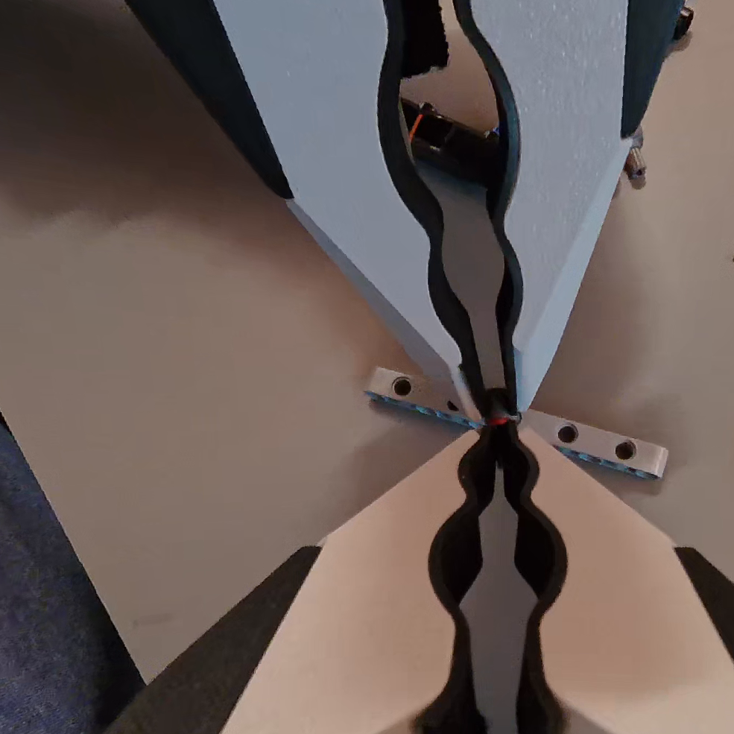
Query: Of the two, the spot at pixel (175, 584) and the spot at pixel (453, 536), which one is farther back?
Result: the spot at pixel (175, 584)
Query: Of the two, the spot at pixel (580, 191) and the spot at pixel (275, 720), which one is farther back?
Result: the spot at pixel (580, 191)
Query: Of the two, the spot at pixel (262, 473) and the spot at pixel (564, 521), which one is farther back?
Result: the spot at pixel (262, 473)
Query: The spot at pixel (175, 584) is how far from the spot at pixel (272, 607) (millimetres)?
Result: around 110 mm
